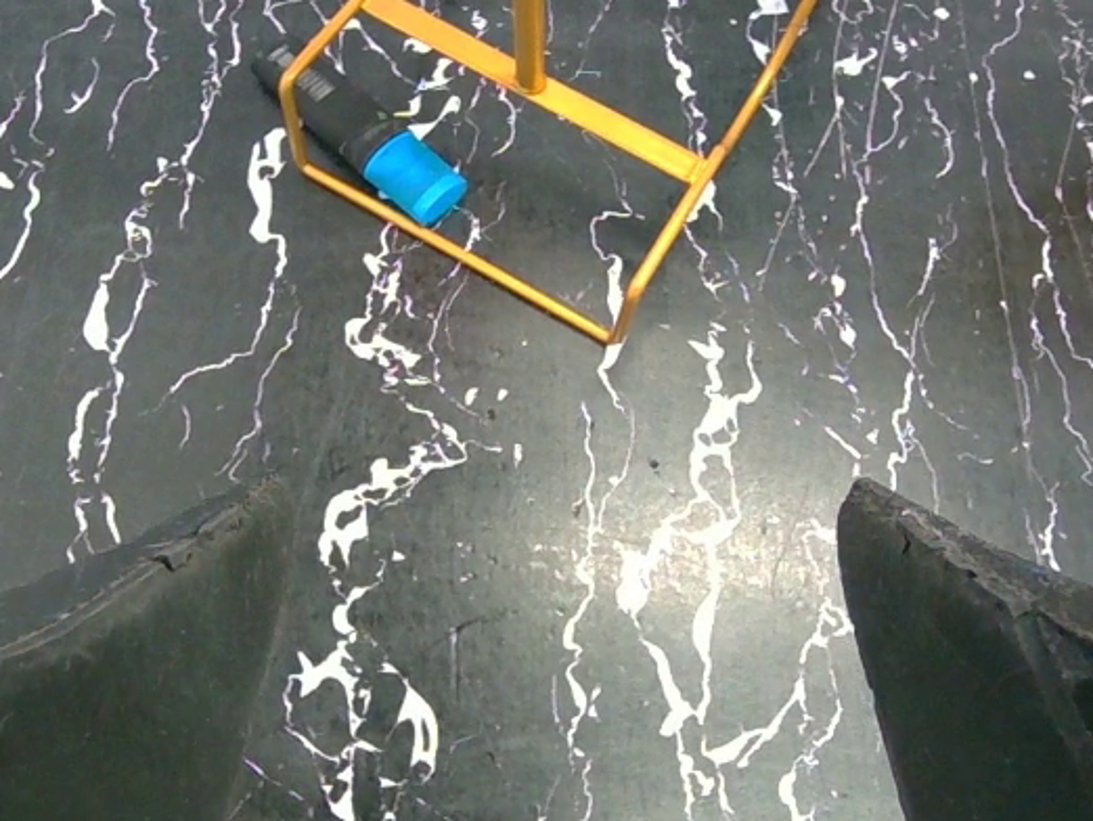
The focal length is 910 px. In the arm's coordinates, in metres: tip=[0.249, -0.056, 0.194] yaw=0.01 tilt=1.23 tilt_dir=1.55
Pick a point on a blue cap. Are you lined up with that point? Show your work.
Blue cap: at (407, 170)
Where the gripper would land, going straight down: (533, 616)
Error right in the picture ≈ -0.052 m
Error up in the picture ≈ 0.168 m
Picture right, in the arm's axes = (cos(yaw), sin(yaw)) = (cos(0.01), sin(0.01)) = (1.000, 0.010)
Picture up, in the arm's axes = (-sin(yaw), cos(yaw)) = (-0.010, 1.000)
Move = error right · picture right + error up · picture up = -0.052 · (1.000, 0.010) + 0.168 · (-0.010, 1.000) = (-0.054, 0.167) m
Goal = tip + move = (0.249, -0.056) + (-0.054, 0.167) = (0.195, 0.111) m
Length of the move = √((-0.054)² + 0.167²) = 0.176 m
Lined up (within 0.02 m)? 0.176 ≥ 0.02, so no
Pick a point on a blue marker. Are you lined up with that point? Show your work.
Blue marker: at (344, 118)
Where the gripper would land, going straight down: (533, 616)
Error right in the picture ≈ -0.079 m
Error up in the picture ≈ 0.191 m
Picture right, in the arm's axes = (cos(yaw), sin(yaw)) = (cos(0.01), sin(0.01)) = (1.000, 0.010)
Picture up, in the arm's axes = (-sin(yaw), cos(yaw)) = (-0.010, 1.000)
Move = error right · picture right + error up · picture up = -0.079 · (1.000, 0.010) + 0.191 · (-0.010, 1.000) = (-0.081, 0.190) m
Goal = tip + move = (0.249, -0.056) + (-0.081, 0.190) = (0.168, 0.134) m
Length of the move = √((-0.081)² + 0.190²) = 0.207 m
Lined up (within 0.02 m)? 0.207 ≥ 0.02, so no
